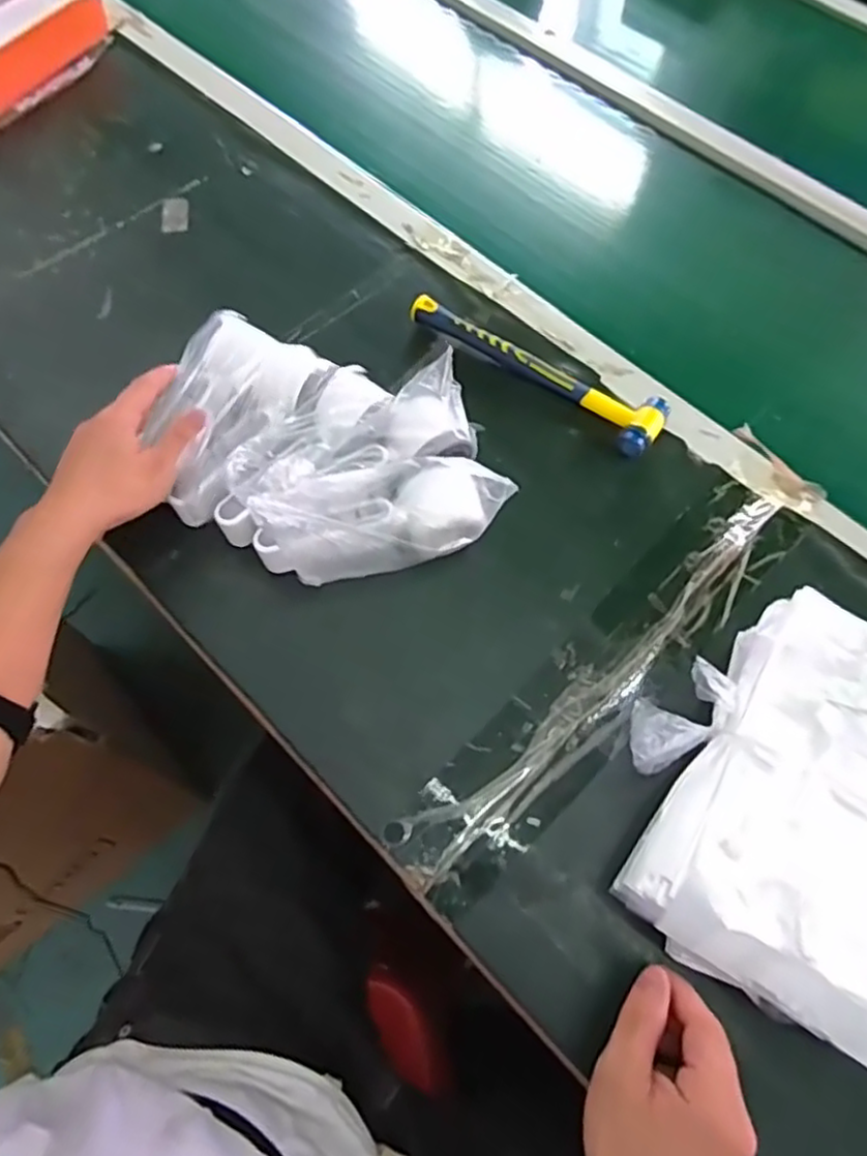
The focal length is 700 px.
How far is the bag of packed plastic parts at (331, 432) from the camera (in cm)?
53.0
